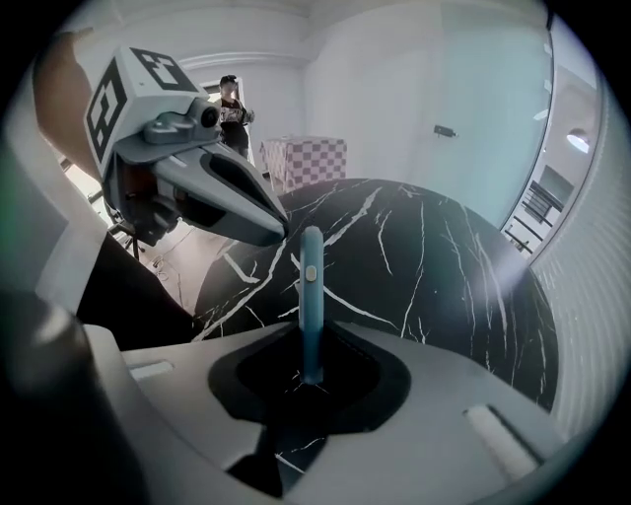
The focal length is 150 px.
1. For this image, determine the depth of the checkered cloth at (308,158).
121.8 cm, roughly.
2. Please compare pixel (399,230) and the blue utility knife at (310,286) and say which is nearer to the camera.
The blue utility knife at (310,286) is closer to the camera.
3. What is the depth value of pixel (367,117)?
Somewhere near 140.1 cm.
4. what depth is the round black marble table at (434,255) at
Close to 24.3 cm.
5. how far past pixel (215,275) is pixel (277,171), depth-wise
Estimated 120.9 cm.
